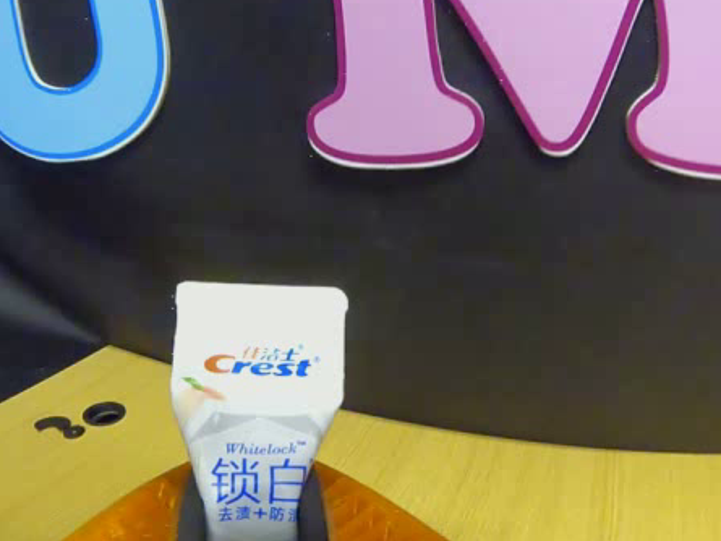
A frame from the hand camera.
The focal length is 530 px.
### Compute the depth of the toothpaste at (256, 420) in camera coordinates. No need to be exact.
4 inches

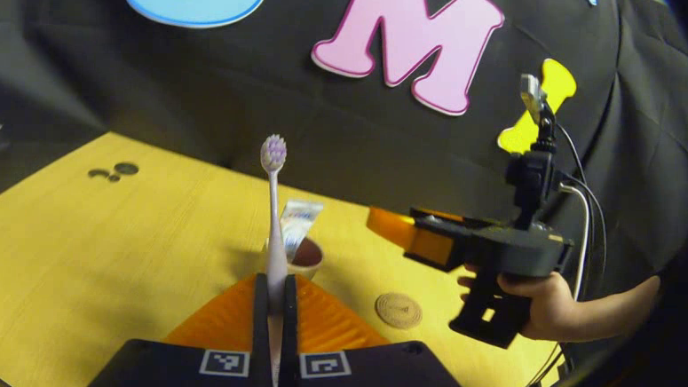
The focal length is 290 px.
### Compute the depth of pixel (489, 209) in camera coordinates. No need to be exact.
31 inches

